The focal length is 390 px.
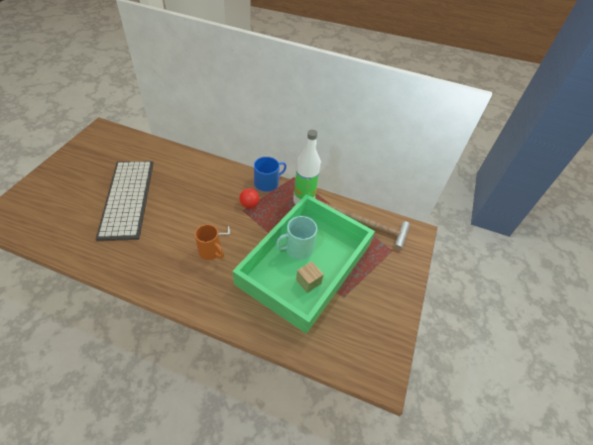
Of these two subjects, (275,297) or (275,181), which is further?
(275,181)

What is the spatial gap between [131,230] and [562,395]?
1.87 meters

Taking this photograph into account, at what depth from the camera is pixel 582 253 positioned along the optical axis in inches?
86.71

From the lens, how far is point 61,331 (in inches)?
67.46

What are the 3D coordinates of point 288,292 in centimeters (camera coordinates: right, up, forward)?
(-2.5, -20.8, 116.2)

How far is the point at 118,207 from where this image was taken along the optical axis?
1302 mm

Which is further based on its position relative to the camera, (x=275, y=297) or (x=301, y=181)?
(x=301, y=181)

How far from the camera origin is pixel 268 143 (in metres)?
1.77

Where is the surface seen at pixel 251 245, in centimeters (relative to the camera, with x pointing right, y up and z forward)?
(-14.5, -7.4, 126.5)

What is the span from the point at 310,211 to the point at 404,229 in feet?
1.05

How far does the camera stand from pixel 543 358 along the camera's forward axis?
1796 millimetres

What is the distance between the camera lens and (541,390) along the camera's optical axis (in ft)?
5.59

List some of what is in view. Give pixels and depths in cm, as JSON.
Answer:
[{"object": "keyboard", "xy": [126, 201], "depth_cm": 132.1}, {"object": "block", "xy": [309, 277], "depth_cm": 113.7}, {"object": "bottle", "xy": [307, 169], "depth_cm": 124.0}, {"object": "mug", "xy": [209, 247], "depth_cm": 116.7}]

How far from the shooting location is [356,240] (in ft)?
4.27

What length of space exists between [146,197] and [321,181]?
80.3 cm

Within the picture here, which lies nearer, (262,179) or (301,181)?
(301,181)

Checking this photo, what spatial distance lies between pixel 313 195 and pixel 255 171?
8.73 inches

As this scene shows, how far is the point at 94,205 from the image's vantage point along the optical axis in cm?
132.2
